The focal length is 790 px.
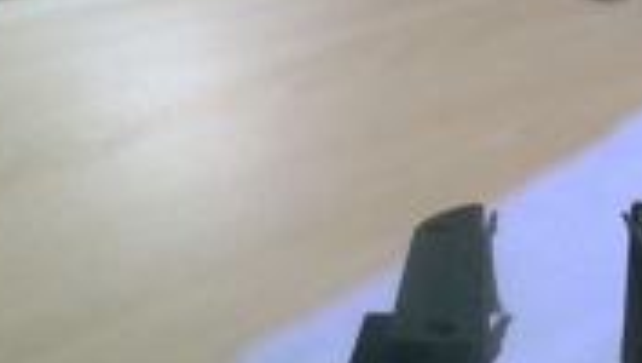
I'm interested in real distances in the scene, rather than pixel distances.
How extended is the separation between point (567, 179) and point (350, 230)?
0.314 feet

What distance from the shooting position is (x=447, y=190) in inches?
12.09

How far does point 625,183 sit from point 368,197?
11.0cm

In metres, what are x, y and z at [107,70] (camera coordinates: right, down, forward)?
(-0.084, -0.045, 0.348)

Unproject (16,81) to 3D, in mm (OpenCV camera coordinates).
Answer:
(-115, -38, 339)

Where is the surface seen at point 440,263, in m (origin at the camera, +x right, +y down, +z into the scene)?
(0.014, 0.010, 0.091)

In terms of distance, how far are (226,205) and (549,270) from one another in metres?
0.119

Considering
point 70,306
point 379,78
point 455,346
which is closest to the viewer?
point 455,346

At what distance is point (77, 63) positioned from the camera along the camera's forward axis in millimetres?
350

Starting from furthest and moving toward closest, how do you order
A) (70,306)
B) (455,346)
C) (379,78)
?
(379,78) > (70,306) > (455,346)

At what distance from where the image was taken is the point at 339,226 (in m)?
0.290

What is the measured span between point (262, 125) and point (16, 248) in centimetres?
10.1

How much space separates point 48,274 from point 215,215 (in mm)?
56

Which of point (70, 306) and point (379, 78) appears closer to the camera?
point (70, 306)

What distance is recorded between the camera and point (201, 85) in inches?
13.57

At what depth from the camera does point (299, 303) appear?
26.3 cm

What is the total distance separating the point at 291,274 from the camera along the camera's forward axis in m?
0.273

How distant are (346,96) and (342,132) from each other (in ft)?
0.080

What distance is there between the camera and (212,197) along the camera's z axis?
29.7 centimetres

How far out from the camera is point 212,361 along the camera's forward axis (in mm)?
246

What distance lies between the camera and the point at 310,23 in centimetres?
38.5
